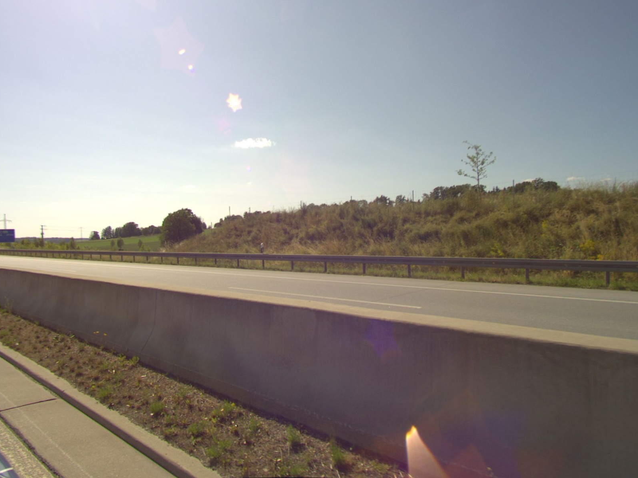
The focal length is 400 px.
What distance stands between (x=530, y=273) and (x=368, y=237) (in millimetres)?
8967

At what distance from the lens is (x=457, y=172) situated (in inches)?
1114

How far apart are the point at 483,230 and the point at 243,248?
15.3 metres

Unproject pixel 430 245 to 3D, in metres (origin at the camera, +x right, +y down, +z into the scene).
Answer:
(5.44, 0.33, 20.01)

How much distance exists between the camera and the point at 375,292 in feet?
35.0

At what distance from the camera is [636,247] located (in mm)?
15410

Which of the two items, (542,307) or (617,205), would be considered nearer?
(542,307)

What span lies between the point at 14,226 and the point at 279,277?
252 feet

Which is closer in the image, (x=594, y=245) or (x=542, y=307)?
(x=542, y=307)

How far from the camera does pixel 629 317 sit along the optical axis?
23.7ft

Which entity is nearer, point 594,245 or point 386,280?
point 386,280

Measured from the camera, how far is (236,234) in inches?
1207

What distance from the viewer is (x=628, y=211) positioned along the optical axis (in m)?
16.9

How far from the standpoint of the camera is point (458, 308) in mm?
7894

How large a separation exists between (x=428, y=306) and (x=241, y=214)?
26709 mm

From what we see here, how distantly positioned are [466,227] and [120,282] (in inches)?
609

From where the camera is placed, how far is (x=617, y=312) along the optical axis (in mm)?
7562

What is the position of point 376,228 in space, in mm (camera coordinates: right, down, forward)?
(3198, -597, 22947)

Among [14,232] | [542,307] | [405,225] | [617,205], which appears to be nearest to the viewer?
[542,307]

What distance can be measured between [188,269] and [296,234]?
328 inches

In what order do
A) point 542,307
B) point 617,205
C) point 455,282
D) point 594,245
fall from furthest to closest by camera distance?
point 617,205 > point 594,245 > point 455,282 > point 542,307

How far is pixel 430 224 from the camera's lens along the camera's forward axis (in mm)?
21588

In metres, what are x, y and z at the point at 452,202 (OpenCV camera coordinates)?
(7.30, -1.96, 22.59)
